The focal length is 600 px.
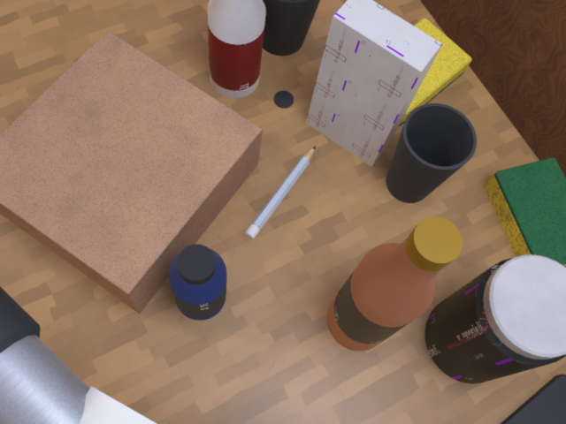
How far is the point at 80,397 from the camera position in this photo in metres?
0.284

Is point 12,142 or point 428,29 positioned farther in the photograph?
point 428,29

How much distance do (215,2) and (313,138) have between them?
176 millimetres

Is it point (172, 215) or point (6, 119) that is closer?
point (172, 215)

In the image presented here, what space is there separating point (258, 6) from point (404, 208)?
24.9 centimetres

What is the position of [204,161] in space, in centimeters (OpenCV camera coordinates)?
(-7.0, -4.6, 53.9)

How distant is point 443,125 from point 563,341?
232 millimetres

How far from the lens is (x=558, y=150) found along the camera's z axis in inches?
39.15

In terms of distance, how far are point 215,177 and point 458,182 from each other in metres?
0.270

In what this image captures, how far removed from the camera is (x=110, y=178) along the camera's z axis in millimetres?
524

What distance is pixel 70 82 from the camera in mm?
557

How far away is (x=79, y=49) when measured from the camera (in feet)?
2.162

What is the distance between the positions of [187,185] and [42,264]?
6.45 inches

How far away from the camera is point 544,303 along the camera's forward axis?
0.440 metres

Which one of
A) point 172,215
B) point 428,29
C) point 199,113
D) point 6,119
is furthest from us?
point 428,29

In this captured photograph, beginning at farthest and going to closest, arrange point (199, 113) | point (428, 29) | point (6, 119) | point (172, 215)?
point (428, 29), point (6, 119), point (199, 113), point (172, 215)

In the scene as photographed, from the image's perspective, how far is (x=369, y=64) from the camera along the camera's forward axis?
0.511 meters

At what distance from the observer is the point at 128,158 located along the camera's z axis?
533 mm

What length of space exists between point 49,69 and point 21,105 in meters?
0.051

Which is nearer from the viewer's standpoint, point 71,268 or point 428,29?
point 71,268

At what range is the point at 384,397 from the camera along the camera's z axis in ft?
1.803

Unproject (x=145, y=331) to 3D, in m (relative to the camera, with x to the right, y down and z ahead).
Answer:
(-0.126, 0.110, 0.551)

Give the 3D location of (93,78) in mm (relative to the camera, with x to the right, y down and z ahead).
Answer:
(-177, -125, 561)
